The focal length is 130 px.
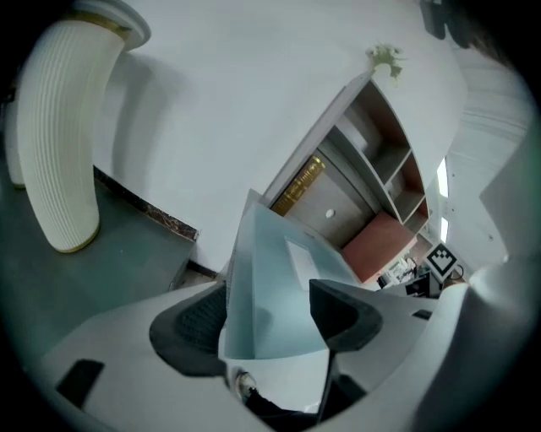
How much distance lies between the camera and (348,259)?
618 millimetres

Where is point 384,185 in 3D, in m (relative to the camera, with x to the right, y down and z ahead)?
(0.432, -0.126, 0.375)

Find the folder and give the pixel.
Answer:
(266, 278)

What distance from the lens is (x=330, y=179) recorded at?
0.496 meters

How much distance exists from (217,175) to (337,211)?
0.566 metres

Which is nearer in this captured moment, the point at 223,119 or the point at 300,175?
the point at 300,175

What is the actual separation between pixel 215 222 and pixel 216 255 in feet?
0.717

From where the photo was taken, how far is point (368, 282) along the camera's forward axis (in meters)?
0.479

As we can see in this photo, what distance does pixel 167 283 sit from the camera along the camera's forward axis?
0.397m

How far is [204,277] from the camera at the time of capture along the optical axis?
74.5 cm

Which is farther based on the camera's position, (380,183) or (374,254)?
(374,254)

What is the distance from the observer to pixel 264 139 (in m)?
0.416

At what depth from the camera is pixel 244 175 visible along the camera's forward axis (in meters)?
0.473

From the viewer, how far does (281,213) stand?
0.383 meters

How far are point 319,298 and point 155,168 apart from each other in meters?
0.694

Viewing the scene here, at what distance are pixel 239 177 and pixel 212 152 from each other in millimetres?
142

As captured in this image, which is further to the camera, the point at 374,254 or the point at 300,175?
the point at 374,254

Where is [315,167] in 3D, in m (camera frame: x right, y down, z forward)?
(0.124, -0.137, 0.316)
